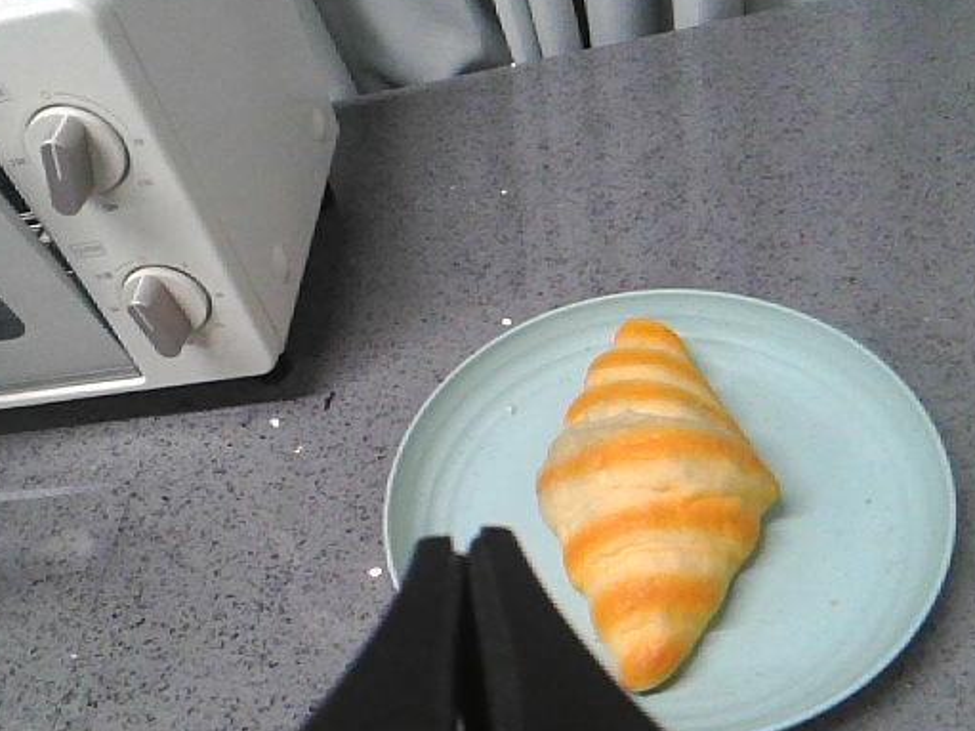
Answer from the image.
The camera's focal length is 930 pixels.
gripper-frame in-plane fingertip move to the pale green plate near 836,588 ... right: 12.5 centimetres, down: 11.7 centimetres
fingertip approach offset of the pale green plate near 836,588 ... 16.9 centimetres
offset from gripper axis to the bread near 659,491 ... right: 6.4 centimetres, down: 8.3 centimetres
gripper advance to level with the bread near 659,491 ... 17.6 centimetres
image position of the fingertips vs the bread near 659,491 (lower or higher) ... lower
